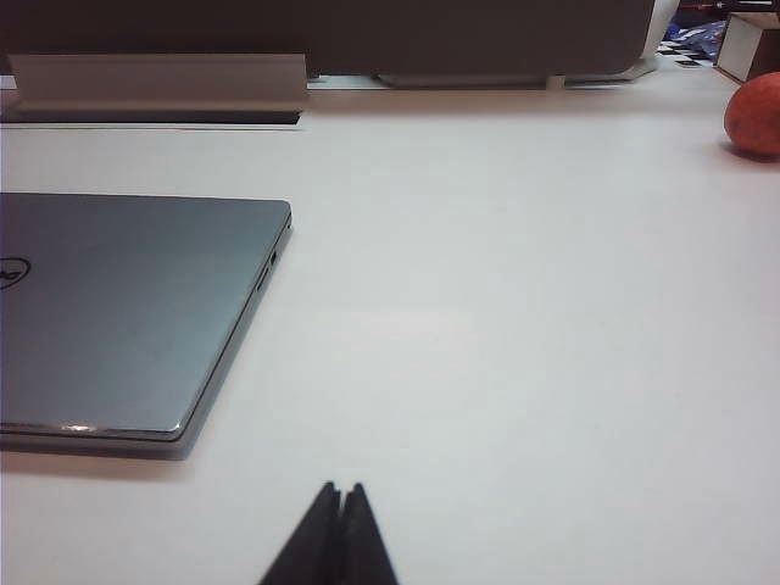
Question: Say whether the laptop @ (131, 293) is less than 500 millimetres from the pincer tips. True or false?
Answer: True.

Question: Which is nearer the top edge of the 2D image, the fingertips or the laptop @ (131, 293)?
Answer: The laptop @ (131, 293).

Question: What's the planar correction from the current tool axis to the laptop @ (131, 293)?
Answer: 154 millimetres to the left, 93 millimetres down.

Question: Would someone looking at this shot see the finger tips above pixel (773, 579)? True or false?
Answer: True.

